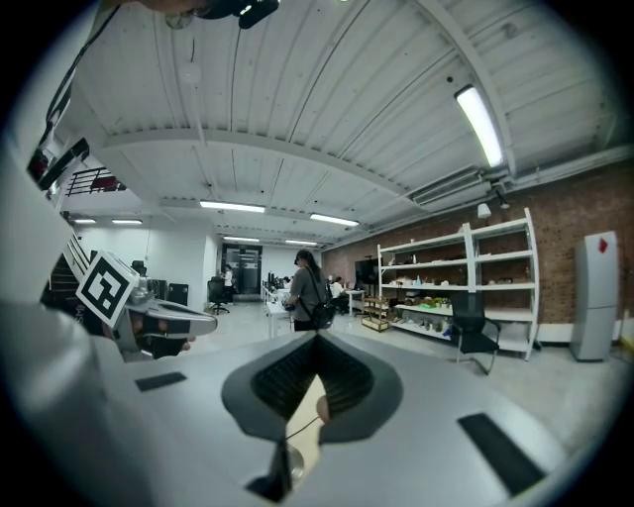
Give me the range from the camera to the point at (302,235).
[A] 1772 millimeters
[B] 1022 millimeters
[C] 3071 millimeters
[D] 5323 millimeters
D
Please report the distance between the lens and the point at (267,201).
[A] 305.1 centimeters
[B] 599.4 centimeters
A
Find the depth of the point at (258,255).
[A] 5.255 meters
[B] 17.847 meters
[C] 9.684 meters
A
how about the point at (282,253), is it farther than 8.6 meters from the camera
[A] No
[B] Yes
A
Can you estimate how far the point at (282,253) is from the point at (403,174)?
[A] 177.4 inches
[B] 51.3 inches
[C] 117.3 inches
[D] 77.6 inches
A
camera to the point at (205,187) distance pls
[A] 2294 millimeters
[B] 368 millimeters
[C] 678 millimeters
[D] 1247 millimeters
A
